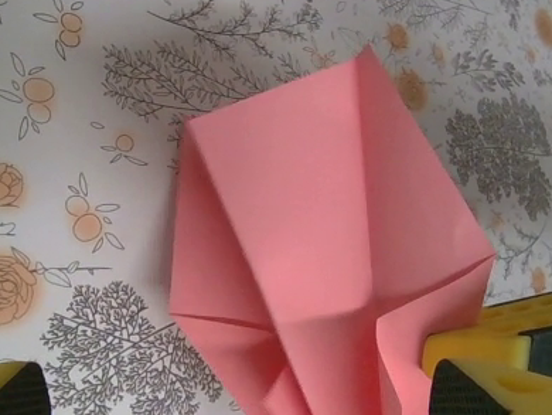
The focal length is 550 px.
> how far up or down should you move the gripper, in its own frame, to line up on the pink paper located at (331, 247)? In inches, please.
Down 1.6 in
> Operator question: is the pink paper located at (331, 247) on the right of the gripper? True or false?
True
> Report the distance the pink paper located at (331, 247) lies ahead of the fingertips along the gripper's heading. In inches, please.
4.3 in
